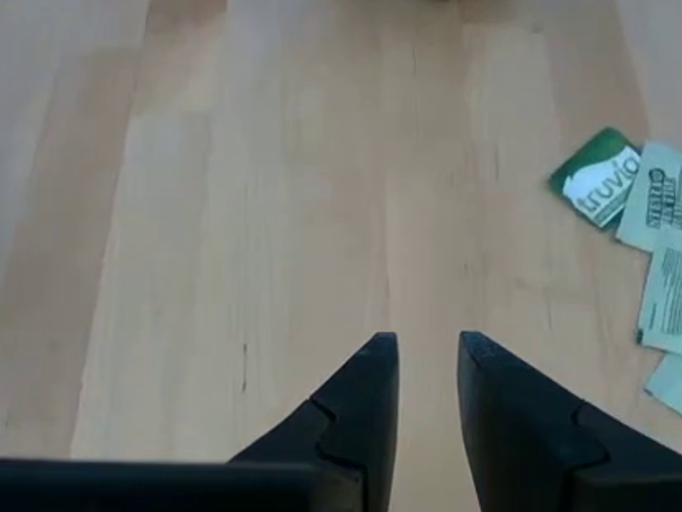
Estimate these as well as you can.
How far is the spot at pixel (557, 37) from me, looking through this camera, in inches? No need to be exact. ~12 in
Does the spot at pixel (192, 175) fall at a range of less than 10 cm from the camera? no
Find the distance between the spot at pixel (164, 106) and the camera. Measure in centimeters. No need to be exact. ~30 cm
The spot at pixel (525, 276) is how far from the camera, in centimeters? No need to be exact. ~25 cm
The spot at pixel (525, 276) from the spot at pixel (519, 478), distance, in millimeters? ~196 mm
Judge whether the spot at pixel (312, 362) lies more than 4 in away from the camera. yes
